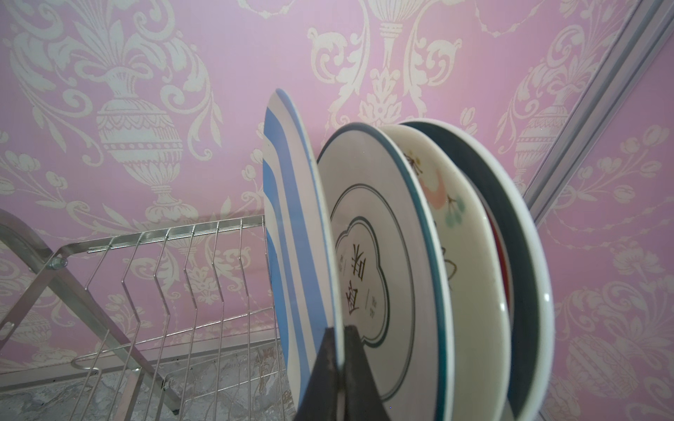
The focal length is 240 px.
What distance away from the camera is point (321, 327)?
0.327 ft

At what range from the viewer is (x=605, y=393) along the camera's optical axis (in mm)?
372

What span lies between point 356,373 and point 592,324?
1.741 feet

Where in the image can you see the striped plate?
(291, 225)

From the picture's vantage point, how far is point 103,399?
397 mm

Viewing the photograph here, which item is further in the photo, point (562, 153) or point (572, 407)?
point (572, 407)

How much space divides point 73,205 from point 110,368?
32.6cm

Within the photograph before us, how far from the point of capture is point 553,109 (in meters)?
0.352

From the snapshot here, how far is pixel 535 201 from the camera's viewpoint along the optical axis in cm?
42.8

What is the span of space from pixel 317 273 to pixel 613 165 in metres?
0.486

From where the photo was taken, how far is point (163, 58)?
0.771 feet

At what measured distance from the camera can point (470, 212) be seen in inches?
3.77

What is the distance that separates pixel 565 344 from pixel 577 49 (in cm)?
44.8

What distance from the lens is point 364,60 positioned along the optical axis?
0.884ft

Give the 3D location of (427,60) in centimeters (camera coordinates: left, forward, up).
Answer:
(-10.5, 28.2, 16.2)

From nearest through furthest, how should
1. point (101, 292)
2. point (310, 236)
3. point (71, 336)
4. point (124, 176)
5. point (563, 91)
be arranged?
1. point (310, 236)
2. point (124, 176)
3. point (563, 91)
4. point (101, 292)
5. point (71, 336)

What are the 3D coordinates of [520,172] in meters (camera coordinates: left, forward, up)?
(-0.315, 0.412, 0.053)

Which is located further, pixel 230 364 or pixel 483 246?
pixel 230 364
